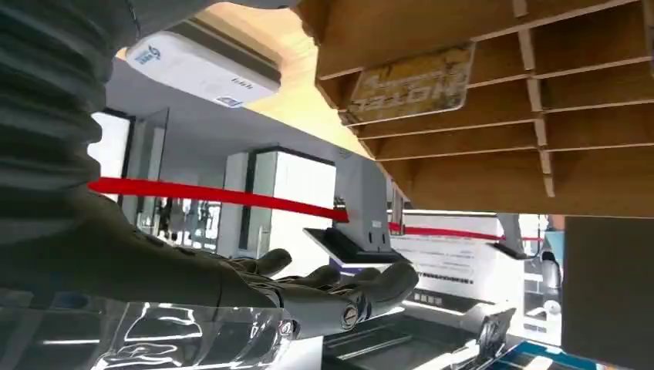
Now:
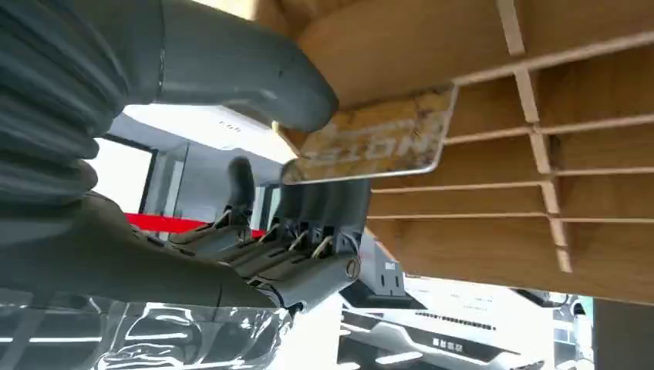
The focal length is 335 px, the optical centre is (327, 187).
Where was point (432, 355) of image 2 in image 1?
[413, 309]
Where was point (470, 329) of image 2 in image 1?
[448, 283]
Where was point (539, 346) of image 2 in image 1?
[511, 296]
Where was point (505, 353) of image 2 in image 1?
[480, 304]
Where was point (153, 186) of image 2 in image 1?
[133, 155]
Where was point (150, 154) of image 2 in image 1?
[127, 121]
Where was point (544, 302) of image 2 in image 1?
[518, 254]
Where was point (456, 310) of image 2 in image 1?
[437, 266]
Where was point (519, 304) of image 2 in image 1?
[495, 258]
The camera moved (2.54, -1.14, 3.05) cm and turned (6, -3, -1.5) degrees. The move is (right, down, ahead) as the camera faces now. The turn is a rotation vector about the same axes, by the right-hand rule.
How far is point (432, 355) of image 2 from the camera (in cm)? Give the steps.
Same point in image 1: (413, 309)
Lens distortion: small
With the camera's turn undone = (413, 309) rotated by (-6, 3, 1.5) degrees = (433, 355)
Parallax in x = 433 - 432 = 1 px, too small to triangulate
Estimated depth ≈ 745.9 cm
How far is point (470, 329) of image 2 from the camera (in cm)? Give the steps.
Same point in image 1: (448, 283)
Lens distortion: small
With the camera's turn undone = (448, 283) rotated by (-6, 3, 1.5) degrees = (470, 328)
Parallax in y = 328 - 329 = -1 px, too small to triangulate
Estimated depth ≈ 713.6 cm
